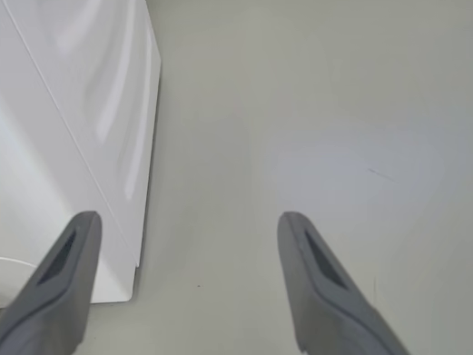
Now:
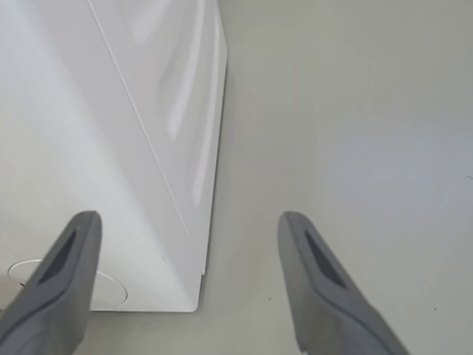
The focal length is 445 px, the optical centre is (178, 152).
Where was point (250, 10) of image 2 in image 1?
[184, 21]
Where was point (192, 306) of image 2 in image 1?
[125, 297]
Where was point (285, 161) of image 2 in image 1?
[213, 160]
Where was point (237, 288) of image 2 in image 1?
[168, 277]
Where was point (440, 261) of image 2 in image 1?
[344, 244]
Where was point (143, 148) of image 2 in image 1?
[70, 148]
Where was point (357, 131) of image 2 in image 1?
[276, 131]
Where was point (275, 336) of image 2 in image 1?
[202, 318]
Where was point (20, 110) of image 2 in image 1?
out of view
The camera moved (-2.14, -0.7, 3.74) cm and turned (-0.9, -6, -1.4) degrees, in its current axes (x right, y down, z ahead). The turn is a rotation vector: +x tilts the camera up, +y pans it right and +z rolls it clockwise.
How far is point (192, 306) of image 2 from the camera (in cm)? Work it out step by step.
In image 1: (125, 297)
Lens distortion: small
Without the rotation = (125, 297) rotated by (0.9, 6, 1.4) degrees = (169, 288)
Disparity in x = 169 - 192 = -23 px
Pixels from centre = 169 - 178 = -9 px
Depth = (focal length · move right - pixels from centre · move ahead) / disparity = (445 · (-2.14) - (-9) · 3.74) / (-23) = (-952.3 - (-33.66)) / (-23) = -918.64 / (-23) = 39.9 cm
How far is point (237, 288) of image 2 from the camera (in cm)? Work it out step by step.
In image 1: (168, 277)
Lens distortion: small
Without the rotation = (168, 277) rotated by (0.9, 6, 1.4) degrees = (212, 270)
Disparity in x = 212 - 237 = -25 px
Pixels from centre = 212 - 178 = 34 px
Depth = (focal length · move right - pixels from centre · move ahead) / disparity = (445 · (-2.14) - 34 · 3.74) / (-25) = (-952.3 - 127.16) / (-25) = -1079.46 / (-25) = 43.2 cm
